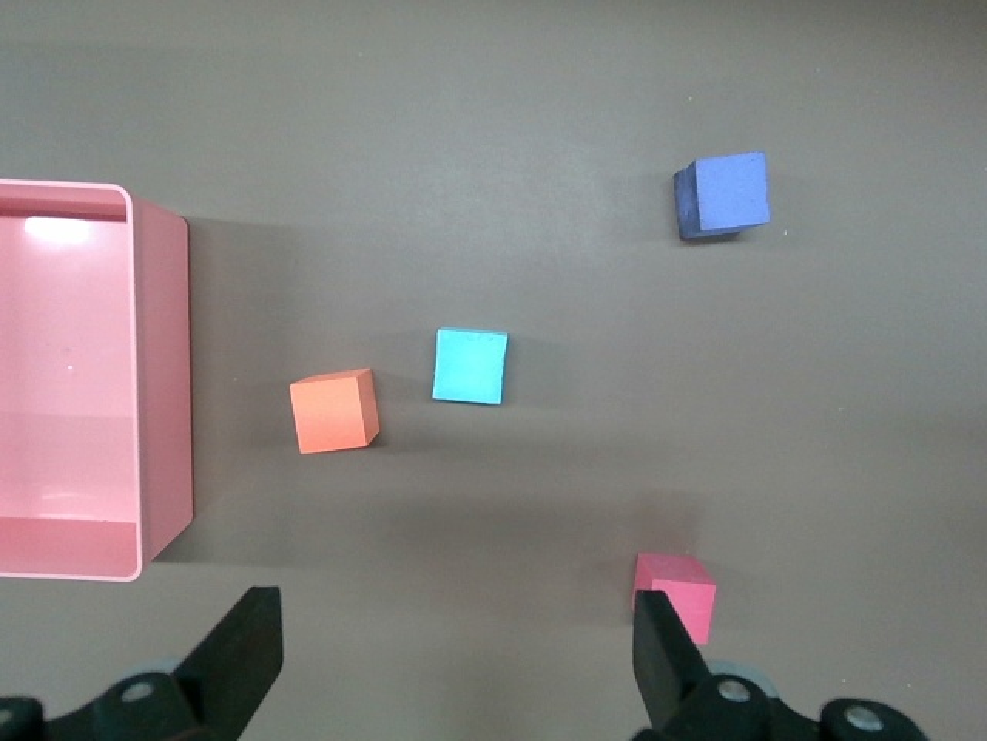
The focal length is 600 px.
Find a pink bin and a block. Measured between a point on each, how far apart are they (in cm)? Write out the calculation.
Pink bin: pixel (94, 258), depth ≈ 55.8 cm
Block: pixel (333, 405), depth ≈ 51.2 cm
Offset in the image plane ≈ 27.5 cm
Depth offset = 55.8 - 51.2 = 4.6 cm
Total distance = √(offset in the image plane² + depth offset²) = √(27.5² + 4.6²) = 27.9 cm
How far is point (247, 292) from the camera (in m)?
0.564
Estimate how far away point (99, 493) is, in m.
0.586
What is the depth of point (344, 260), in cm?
56.1
